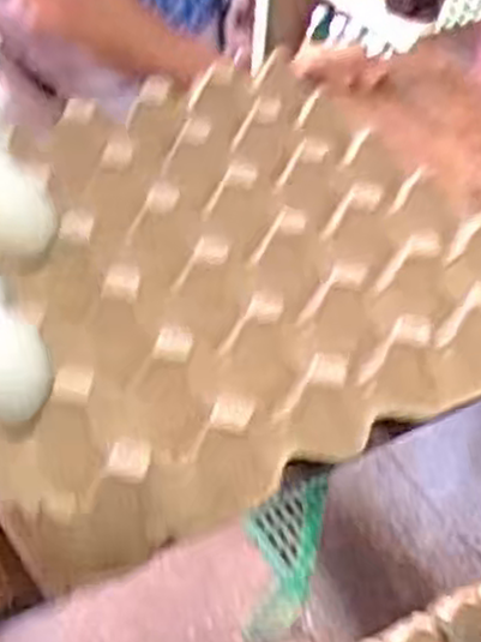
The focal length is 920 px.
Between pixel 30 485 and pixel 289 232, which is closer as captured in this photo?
pixel 30 485

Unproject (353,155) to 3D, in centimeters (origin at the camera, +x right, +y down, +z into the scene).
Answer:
(6.4, -9.4, 53.2)

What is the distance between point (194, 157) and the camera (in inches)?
20.46

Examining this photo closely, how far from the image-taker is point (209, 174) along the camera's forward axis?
52.3 centimetres

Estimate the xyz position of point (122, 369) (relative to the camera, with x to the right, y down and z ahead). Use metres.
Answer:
(-0.055, 0.023, 0.431)

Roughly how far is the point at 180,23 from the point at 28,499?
0.72m

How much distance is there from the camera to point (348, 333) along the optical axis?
0.44m

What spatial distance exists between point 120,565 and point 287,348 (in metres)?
0.13

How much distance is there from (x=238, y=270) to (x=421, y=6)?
1.78 m

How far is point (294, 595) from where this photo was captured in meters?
1.32

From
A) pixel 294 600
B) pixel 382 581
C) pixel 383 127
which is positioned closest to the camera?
pixel 383 127

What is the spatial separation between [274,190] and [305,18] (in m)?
2.10

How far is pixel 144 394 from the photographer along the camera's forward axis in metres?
0.40

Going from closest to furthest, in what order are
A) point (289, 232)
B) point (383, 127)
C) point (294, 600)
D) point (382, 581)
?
1. point (289, 232)
2. point (383, 127)
3. point (382, 581)
4. point (294, 600)

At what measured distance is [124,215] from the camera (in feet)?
1.62

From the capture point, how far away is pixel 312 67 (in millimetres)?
635

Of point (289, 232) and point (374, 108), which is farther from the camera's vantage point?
point (374, 108)

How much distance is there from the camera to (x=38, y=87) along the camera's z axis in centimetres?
104.5

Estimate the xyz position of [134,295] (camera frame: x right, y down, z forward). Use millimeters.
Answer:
(-49, -11, 431)

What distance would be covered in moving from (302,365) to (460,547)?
53.2 cm

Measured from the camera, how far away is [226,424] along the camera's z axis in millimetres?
367

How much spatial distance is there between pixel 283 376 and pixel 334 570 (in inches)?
33.21

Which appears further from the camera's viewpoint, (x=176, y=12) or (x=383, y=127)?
(x=176, y=12)
